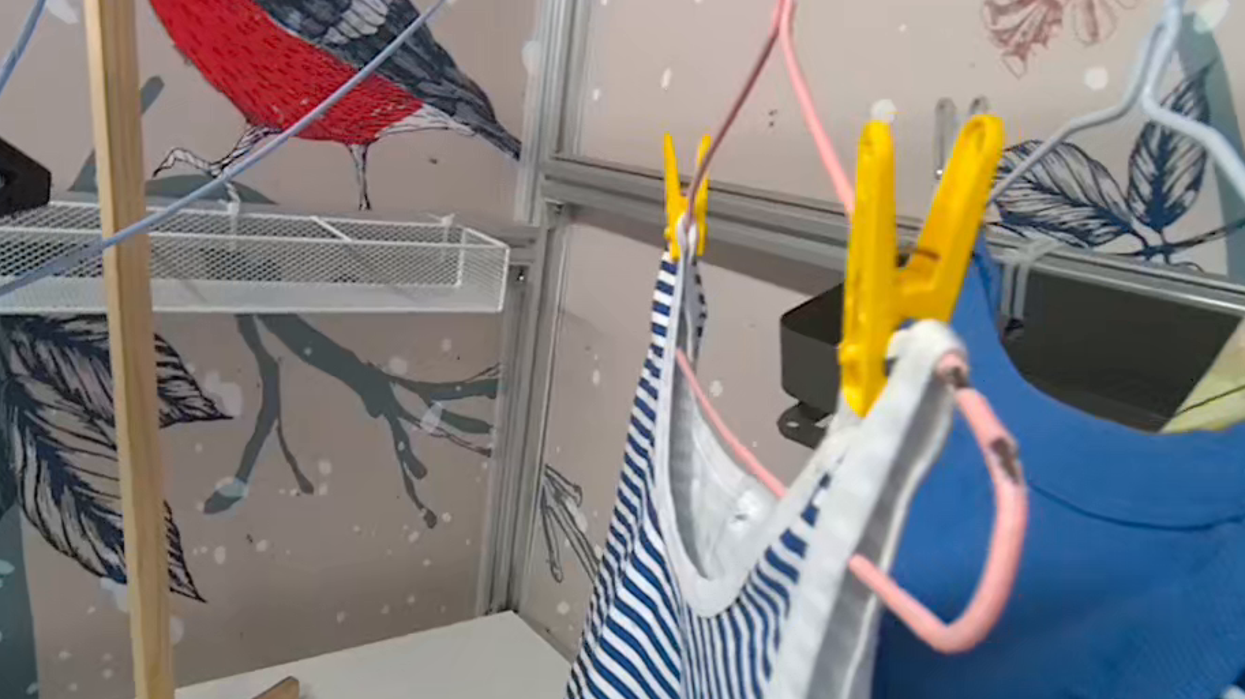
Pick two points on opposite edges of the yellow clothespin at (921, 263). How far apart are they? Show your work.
Actual size ≈ 2.3 cm
Edges: (848, 250), (966, 272)
Size in the image = √((966 - 848)² + (272 - 250)²) = 120 px
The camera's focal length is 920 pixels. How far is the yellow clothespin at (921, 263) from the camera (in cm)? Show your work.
Distance from the camera = focal length × actual size / size in the image = 920 × 2.3 / 120 = 17.6 cm
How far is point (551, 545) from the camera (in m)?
0.96
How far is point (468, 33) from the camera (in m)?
0.80
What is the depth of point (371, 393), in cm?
86.4
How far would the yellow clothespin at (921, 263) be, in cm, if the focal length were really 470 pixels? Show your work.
Distance from the camera = focal length × actual size / size in the image = 470 × 2.3 / 120 = 9.0 cm
